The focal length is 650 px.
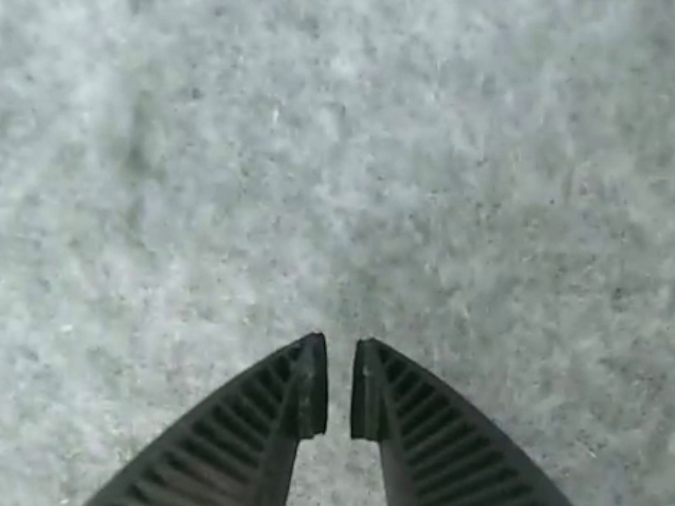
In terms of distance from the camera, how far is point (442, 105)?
0.418ft

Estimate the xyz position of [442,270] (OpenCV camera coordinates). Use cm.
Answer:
(2.2, 0.4, 13.2)

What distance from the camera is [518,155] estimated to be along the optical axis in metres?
0.13

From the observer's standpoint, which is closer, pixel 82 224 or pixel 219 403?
pixel 219 403

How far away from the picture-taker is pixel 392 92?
127 millimetres

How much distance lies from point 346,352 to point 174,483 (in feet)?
0.17

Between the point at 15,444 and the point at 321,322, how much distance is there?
2.64 inches

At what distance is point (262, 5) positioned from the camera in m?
0.12

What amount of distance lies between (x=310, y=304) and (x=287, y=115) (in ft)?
0.12

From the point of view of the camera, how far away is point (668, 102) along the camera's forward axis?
127 millimetres

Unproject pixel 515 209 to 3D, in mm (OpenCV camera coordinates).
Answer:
(36, -9, 130)

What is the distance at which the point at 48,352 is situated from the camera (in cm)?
13.5

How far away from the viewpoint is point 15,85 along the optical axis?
0.13 m

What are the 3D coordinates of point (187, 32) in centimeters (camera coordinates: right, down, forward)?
(-2.8, -4.2, 12.5)

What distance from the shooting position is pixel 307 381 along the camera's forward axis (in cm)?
11.1

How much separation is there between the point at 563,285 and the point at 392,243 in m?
0.04

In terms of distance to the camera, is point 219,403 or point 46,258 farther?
point 46,258

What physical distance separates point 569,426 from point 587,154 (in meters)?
0.06

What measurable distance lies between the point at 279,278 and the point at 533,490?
0.216ft

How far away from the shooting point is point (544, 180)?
129mm
